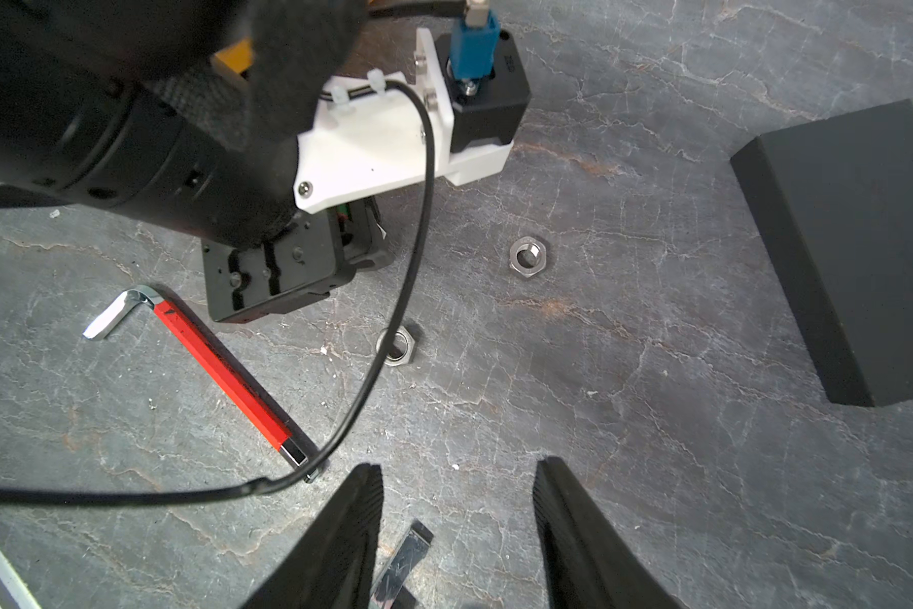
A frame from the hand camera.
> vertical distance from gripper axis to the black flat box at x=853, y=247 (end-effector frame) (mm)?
22 up
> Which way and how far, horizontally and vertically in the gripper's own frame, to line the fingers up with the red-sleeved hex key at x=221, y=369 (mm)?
155 to the left and 50 down
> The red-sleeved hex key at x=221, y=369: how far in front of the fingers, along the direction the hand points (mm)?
114
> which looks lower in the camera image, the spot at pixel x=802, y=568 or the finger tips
the spot at pixel x=802, y=568
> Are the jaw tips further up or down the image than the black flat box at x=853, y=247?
down
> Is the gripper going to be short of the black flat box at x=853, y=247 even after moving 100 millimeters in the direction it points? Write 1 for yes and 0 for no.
1
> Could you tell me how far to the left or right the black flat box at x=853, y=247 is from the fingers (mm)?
232 to the right
